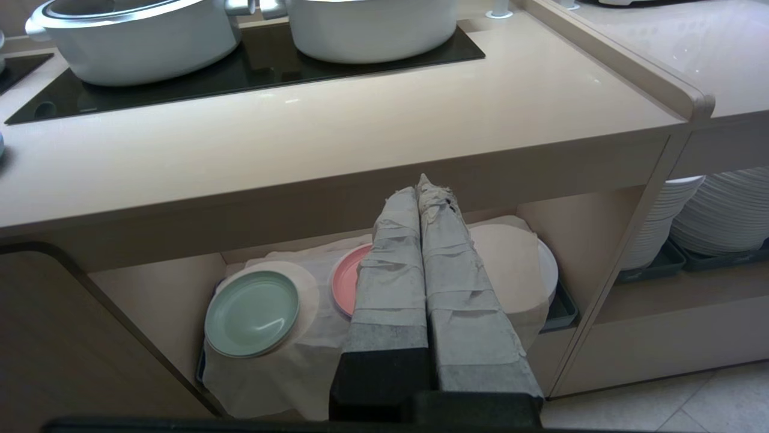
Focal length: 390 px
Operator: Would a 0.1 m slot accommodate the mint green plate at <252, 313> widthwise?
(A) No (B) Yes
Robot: (A)
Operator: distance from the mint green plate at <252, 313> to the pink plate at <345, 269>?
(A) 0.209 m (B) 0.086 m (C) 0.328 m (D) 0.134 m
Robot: (A)
